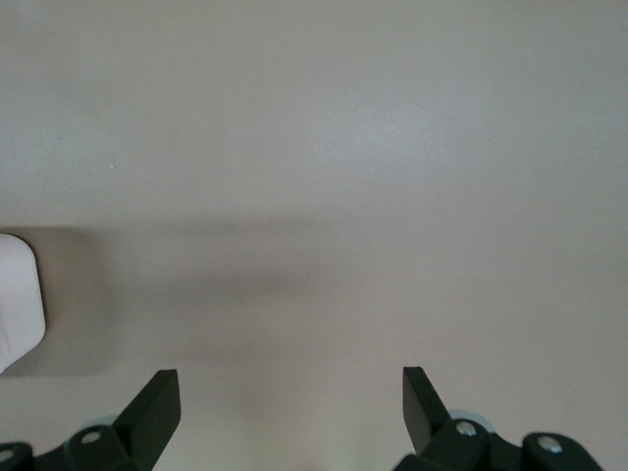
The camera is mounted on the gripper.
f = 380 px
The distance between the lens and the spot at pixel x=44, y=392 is 65.2 centimetres.
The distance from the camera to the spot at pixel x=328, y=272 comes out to 60.6 centimetres.
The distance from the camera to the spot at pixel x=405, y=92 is 55.5 centimetres.
